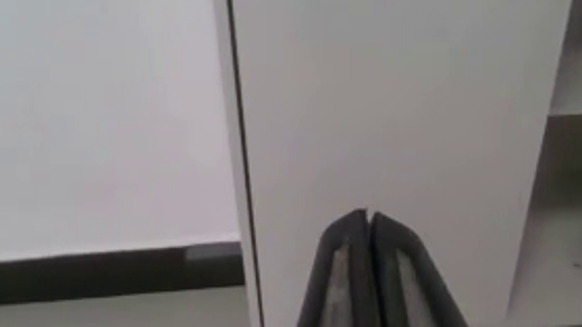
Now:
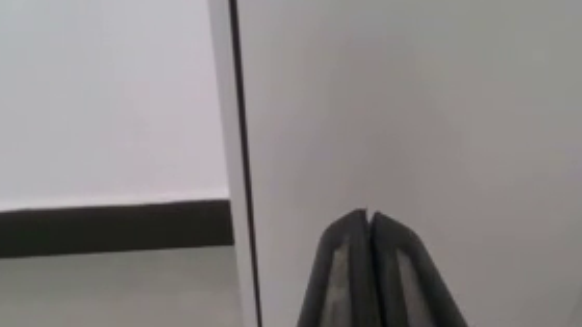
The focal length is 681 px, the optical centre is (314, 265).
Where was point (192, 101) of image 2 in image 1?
[204, 157]
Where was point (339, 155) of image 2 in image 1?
[315, 152]
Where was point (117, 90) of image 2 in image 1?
[145, 151]
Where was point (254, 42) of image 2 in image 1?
[251, 68]
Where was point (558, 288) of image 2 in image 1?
[496, 268]
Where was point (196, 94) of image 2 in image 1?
[207, 152]
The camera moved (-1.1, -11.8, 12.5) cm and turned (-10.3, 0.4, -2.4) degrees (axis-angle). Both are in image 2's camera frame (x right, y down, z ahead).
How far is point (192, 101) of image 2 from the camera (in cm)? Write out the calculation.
Same point in image 1: (204, 157)
Lens distortion: small
With the camera's turn undone = (204, 157) rotated by (10.3, -0.4, 2.4) degrees = (201, 21)
Shift in y = 21 − 101 = -80 px
Pixels from centre = 21 − 265 = -244 px
Depth = (focal length × move down − pixels from centre × move ahead) / shift = (681 × (-11.8) − (-244) × 12.5) / (-80) = (-8035.8 − (-3050)) / (-80) = -4985.8 / (-80) = 62.3 cm
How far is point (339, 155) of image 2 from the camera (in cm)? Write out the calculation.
Same point in image 1: (315, 152)
Lens distortion: small
With the camera's turn undone = (315, 152) rotated by (10.3, -0.4, 2.4) degrees = (318, 21)
Shift in y = 21 − 155 = -134 px
Pixels from centre = 21 − 265 = -244 px
Depth = (focal length × move down − pixels from centre × move ahead) / shift = (681 × (-11.8) − (-244) × 12.5) / (-134) = (-8035.8 − (-3050)) / (-134) = -4985.8 / (-134) = 37.2 cm
